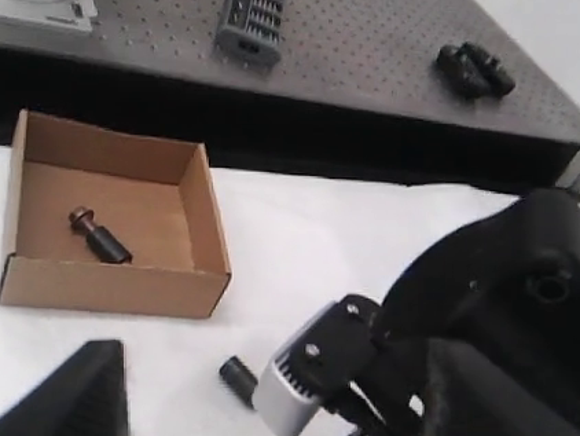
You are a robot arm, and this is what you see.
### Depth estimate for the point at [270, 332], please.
0.533 m.

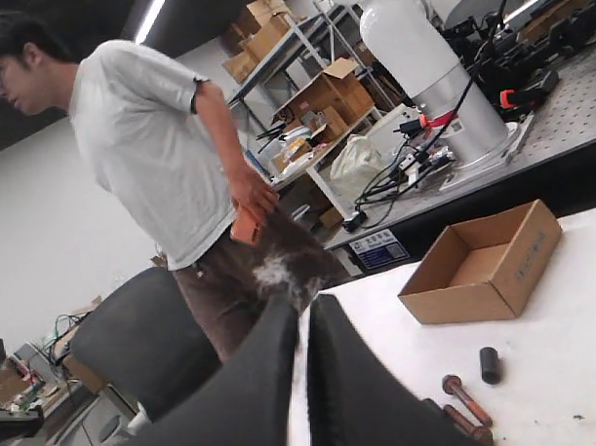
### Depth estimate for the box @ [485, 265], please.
0.642 m.

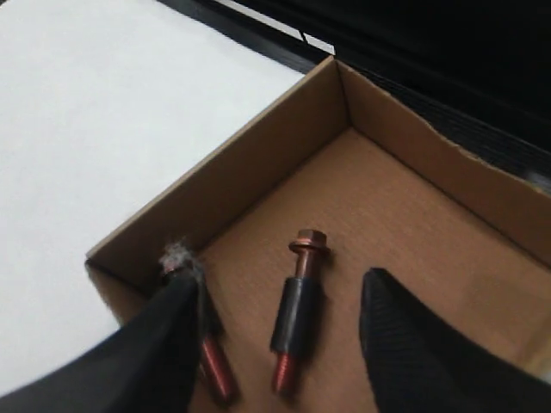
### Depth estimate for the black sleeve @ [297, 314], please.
0.179 m.

